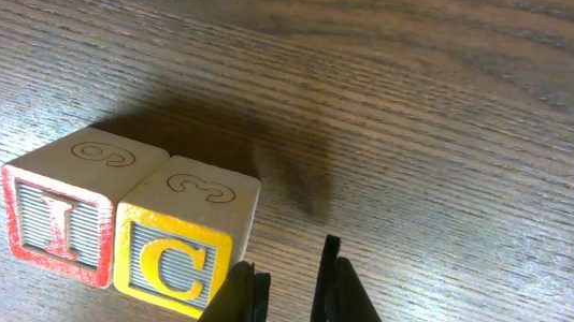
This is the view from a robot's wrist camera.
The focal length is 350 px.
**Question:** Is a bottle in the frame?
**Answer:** No

